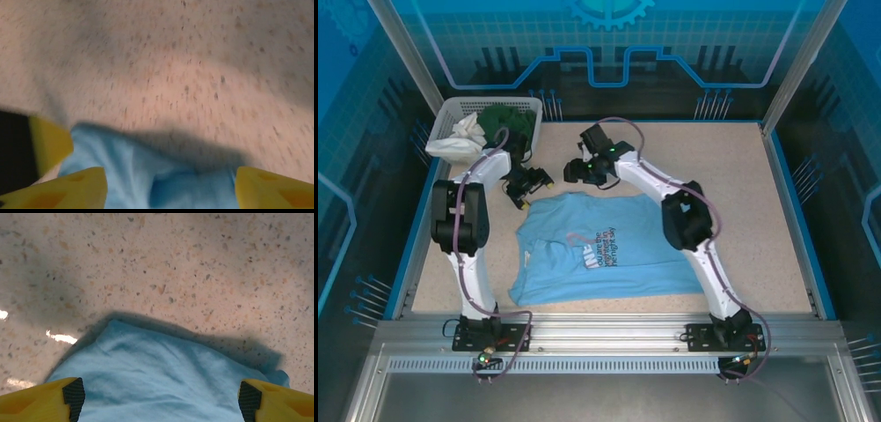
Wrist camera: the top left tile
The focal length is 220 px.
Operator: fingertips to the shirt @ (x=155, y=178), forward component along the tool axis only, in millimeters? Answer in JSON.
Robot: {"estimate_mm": 38}
